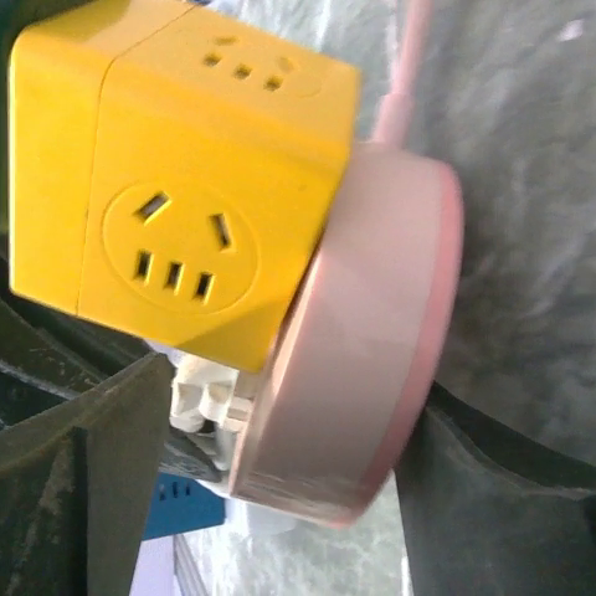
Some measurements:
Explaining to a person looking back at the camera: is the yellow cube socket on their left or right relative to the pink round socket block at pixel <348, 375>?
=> Right.
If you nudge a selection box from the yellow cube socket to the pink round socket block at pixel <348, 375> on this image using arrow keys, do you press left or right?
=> Right.
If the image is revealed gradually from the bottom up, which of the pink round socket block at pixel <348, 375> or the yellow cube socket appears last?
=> The yellow cube socket.
